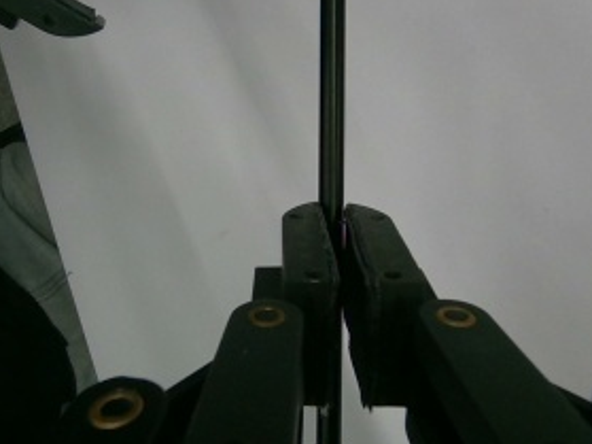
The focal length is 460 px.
depth from camera for the thin black rod at <332, 86>
A: 153mm B: 87mm
B
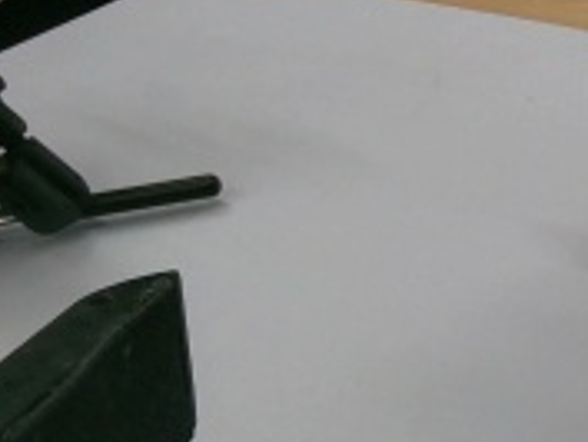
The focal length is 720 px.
depth from camera for the spot at pixel <270, 31>
A: 246mm B: 368mm C: 551mm D: 825mm
C
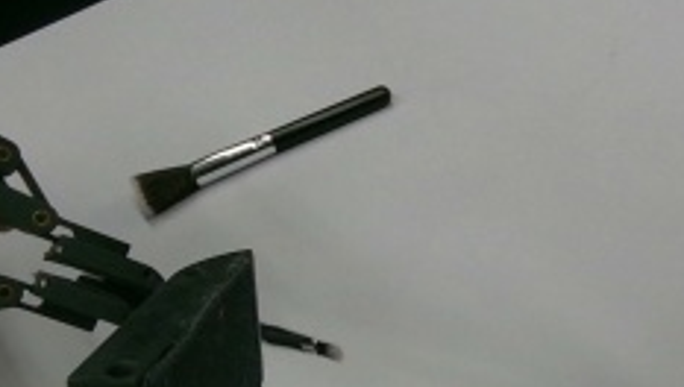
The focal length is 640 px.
depth from camera for the spot at pixel <268, 10>
A: 796mm B: 486mm
B
